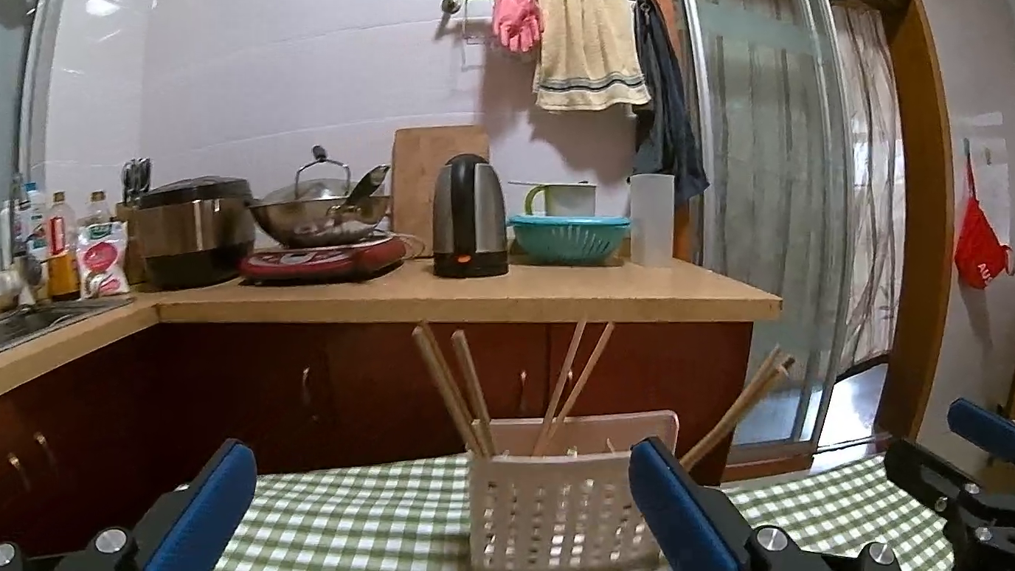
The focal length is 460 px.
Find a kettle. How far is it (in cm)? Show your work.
Position in the image: (470, 245)
Edges: (433, 216), (505, 214)
Size in the image = √((505 − 433)² + (216 − 214)²) = 72 px
Physical size ≈ 13.8 cm
Distance = focal length × physical size ÷ size in the image = 460 × 13.8 ÷ 72 = 88.2 cm
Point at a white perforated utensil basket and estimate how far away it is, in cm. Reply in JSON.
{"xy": [548, 518], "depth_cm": 33.1}
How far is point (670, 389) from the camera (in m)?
0.689
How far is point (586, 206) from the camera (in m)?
0.995
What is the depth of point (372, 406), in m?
0.752
